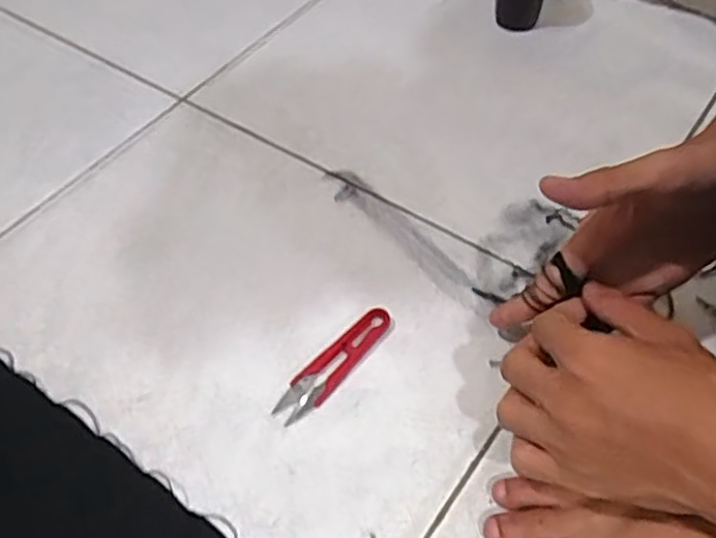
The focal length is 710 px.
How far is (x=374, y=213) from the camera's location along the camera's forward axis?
55.4cm

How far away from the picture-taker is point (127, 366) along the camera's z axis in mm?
475

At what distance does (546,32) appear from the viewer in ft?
2.310

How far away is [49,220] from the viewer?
1.822 ft

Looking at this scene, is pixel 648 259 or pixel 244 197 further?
pixel 244 197

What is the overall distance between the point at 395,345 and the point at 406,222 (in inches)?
4.29

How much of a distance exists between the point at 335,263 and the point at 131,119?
0.240 meters

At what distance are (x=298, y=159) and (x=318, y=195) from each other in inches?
1.74

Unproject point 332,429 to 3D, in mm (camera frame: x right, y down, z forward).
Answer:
(-16, 101, 443)

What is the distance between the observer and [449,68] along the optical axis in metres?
0.682

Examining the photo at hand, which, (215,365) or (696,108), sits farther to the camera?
(696,108)

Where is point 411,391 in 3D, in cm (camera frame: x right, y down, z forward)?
(3.5, 8.0, 46.0)

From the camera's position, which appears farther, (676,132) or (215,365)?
(676,132)

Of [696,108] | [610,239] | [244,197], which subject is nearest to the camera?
[610,239]

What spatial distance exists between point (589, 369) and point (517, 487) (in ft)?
0.352

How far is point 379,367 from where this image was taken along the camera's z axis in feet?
1.549

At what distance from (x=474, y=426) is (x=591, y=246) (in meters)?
0.134

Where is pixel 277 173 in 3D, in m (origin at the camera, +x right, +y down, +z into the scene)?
(-0.066, -0.078, 0.581)

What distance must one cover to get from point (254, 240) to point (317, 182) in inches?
2.98

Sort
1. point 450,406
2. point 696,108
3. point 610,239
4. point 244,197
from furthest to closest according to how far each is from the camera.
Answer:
point 696,108
point 244,197
point 450,406
point 610,239

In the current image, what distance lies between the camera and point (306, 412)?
451 millimetres

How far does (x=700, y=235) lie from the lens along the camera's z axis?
389 millimetres

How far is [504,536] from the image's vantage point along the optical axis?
39.1 centimetres
